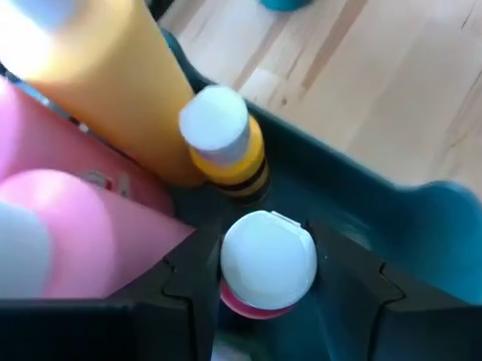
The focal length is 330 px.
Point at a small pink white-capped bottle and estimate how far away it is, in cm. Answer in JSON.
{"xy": [265, 263], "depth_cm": 8.6}
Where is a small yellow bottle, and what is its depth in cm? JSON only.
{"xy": [223, 140], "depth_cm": 11.9}
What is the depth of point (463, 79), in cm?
21.3
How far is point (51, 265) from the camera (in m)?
0.07
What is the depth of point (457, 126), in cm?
20.5
